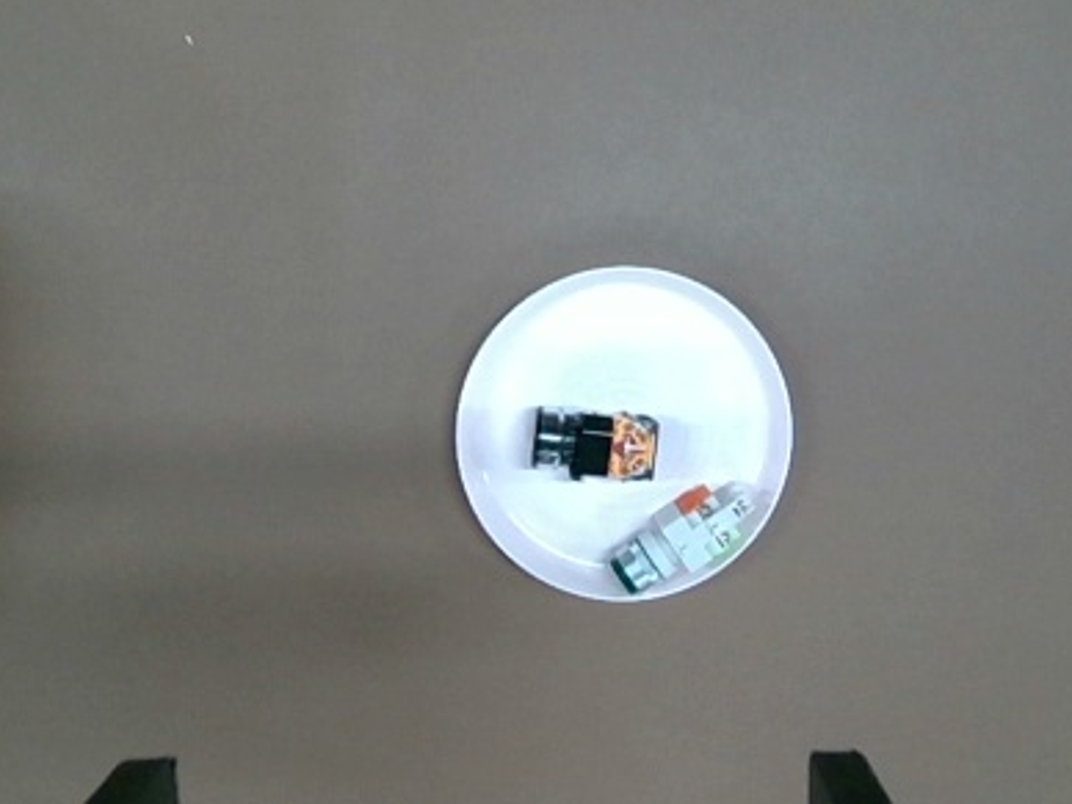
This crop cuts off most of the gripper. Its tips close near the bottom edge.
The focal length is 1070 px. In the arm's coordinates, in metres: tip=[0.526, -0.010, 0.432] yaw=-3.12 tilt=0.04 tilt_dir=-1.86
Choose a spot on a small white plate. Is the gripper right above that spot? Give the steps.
Small white plate: pixel (617, 338)
Going straight down, the gripper lands at: (527, 435)
Gap right in the picture ≈ 0.050 m
Gap up in the picture ≈ 0.053 m
Picture right, in the arm's axes = (cos(yaw), sin(yaw)) = (cos(-3.12), sin(-3.12)) = (-1.000, -0.022)
Picture up, in the arm's axes = (-sin(yaw), cos(yaw)) = (0.022, -1.000)
Move = gap right × picture right + gap up × picture up = 0.050 × (-1.000, -0.022) + 0.053 × (0.022, -1.000) = (-0.049, -0.054) m
Goal = tip + move = (0.526, -0.010) + (-0.049, -0.054) = (0.477, -0.064) m
Distance to move = √((-0.049)² + (-0.054)²) = 0.073 m
Lined up (within 0.02 m)? 0.073 ≥ 0.02, so no
